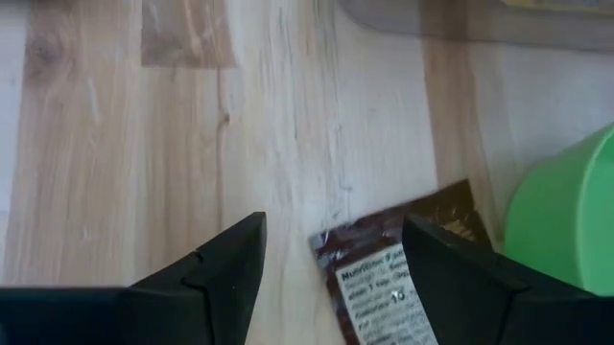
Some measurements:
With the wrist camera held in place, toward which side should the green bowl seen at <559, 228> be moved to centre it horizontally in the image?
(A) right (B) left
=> B
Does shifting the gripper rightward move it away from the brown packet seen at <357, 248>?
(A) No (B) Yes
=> A
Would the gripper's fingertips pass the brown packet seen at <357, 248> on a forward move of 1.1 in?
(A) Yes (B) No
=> A
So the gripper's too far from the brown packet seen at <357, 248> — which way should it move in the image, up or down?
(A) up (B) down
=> B
